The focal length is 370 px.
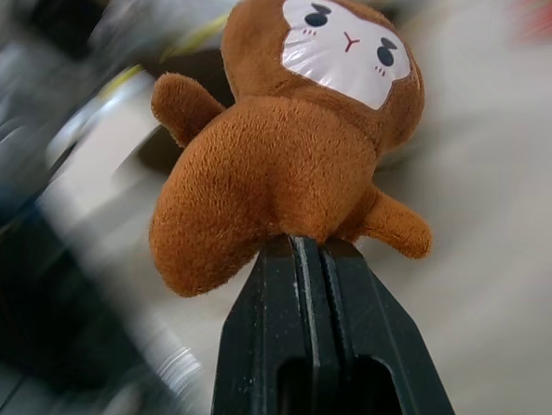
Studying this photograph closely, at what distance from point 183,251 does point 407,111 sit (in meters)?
0.097

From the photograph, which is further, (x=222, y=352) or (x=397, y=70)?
(x=397, y=70)

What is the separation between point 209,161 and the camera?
9.6cm

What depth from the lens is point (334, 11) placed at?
0.134 metres

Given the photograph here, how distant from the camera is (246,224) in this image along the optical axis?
0.098 m

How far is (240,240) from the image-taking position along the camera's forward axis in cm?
9.9

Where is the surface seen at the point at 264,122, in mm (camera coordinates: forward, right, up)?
(102, -3, 23)

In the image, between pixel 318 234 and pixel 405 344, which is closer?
pixel 405 344

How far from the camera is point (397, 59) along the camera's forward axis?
13.5 cm

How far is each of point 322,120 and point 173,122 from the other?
0.058m

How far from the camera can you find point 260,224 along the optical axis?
99 millimetres

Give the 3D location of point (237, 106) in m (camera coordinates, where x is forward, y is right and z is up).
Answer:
(0.110, -0.012, 0.030)

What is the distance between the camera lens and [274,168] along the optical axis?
98 mm

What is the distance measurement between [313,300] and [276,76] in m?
0.080

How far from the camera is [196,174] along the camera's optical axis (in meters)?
0.096

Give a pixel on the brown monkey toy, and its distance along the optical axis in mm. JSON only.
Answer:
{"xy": [292, 135], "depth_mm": 101}

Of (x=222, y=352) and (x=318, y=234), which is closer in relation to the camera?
(x=222, y=352)

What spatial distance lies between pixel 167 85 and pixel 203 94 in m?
0.015
